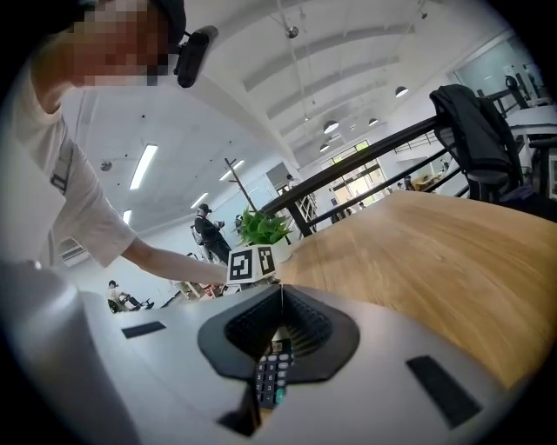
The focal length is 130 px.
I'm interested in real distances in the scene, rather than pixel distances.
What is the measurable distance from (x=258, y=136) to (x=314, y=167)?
5.62 meters

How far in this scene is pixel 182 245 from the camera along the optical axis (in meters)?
5.26

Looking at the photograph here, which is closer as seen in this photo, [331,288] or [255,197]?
[331,288]

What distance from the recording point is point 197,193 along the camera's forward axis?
19.742 ft

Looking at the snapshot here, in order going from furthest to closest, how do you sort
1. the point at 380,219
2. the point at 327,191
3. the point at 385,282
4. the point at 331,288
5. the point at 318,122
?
1. the point at 327,191
2. the point at 318,122
3. the point at 380,219
4. the point at 331,288
5. the point at 385,282

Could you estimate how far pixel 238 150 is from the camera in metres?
4.88

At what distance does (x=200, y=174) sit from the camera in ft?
15.76

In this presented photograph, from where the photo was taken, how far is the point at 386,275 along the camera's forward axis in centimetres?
21.9

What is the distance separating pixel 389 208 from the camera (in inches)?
17.88

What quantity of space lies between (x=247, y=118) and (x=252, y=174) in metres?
4.33

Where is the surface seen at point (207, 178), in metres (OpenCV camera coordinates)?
(-3.434, -1.945, 5.476)

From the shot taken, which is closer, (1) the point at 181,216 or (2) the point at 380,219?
(2) the point at 380,219

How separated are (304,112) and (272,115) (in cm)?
141.8

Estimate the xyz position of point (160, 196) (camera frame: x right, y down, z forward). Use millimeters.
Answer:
(-4839, -948, 4123)

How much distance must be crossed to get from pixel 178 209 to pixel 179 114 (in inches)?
190.62

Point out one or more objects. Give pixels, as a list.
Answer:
- calculator [271,379]

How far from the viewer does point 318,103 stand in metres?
3.88

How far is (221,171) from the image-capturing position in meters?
5.61
